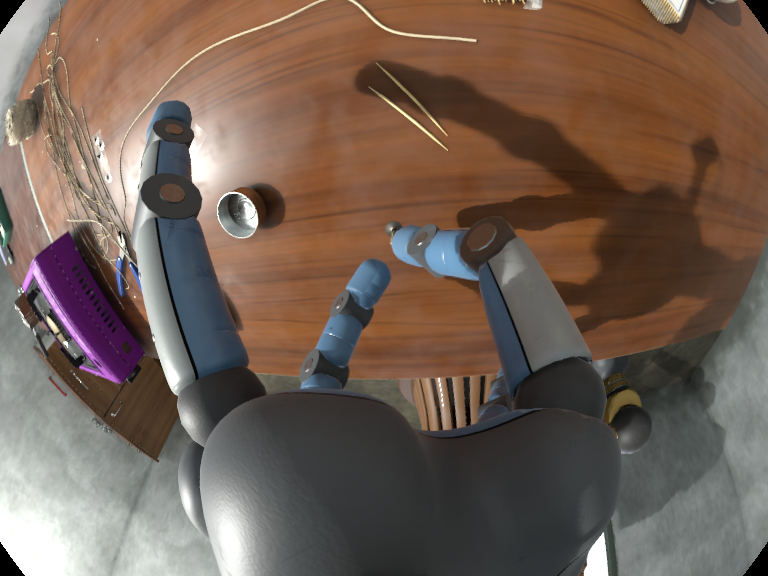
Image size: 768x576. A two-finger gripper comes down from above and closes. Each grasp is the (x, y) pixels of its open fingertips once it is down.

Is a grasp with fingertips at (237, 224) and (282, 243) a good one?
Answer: No

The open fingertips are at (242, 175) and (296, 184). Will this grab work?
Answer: No

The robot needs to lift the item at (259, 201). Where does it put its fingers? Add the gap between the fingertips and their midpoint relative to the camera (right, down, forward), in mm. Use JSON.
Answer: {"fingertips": [[246, 209], [271, 193]], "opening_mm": 28, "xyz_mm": [-95, -66, 189]}

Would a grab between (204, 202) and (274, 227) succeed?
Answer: No

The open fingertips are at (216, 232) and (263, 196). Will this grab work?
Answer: No

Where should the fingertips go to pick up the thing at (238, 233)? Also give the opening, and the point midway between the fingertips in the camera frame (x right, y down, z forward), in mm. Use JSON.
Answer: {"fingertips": [[216, 176], [254, 251]], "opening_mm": 71, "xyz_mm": [-120, -59, 197]}

